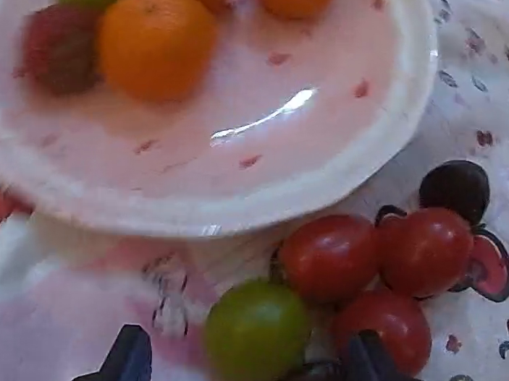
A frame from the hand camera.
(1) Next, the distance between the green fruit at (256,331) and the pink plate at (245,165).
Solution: 6.1 centimetres
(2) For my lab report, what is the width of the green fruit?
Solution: 3.4 centimetres
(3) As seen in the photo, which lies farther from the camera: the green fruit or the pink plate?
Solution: the pink plate
